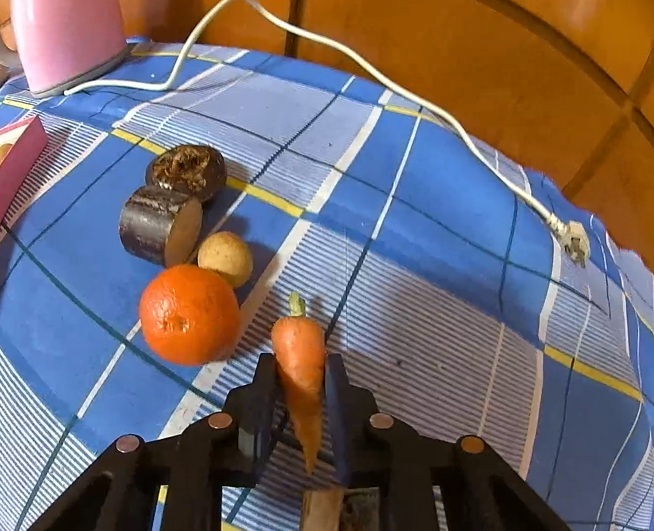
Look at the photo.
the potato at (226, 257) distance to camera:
12.2 centimeters
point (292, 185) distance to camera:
18.1 centimeters
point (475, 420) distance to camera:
12.7 centimeters
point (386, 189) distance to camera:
19.8 centimeters
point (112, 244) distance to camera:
13.2 centimeters
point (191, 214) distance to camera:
12.7 centimeters
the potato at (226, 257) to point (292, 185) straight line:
7.8 centimeters
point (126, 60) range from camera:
25.7 centimeters
